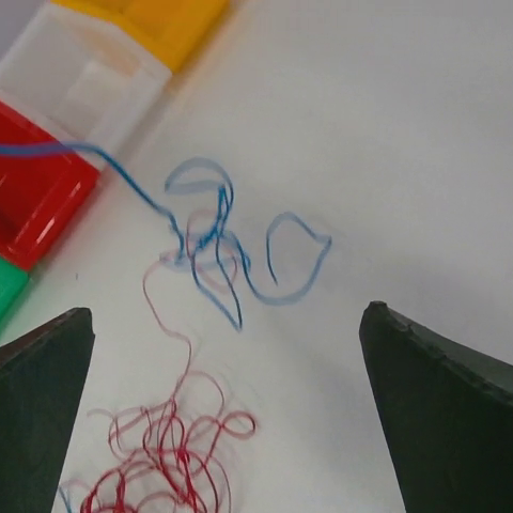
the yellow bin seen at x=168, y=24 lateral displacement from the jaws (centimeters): left 6.0
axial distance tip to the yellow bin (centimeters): 42.8
